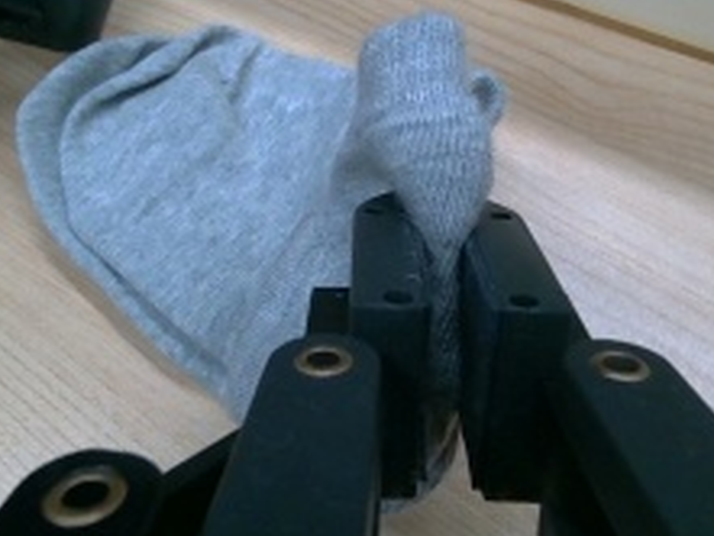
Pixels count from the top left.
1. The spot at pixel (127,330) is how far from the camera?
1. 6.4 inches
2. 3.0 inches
1.
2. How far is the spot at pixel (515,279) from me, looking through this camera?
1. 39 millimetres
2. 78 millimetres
2.
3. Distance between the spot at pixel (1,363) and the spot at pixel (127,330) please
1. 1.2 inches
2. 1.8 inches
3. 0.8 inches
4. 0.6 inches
1.
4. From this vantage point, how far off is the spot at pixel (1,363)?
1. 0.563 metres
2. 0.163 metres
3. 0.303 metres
2.
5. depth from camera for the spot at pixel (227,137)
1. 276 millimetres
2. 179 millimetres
2.
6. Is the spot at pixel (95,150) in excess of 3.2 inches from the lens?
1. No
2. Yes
2.
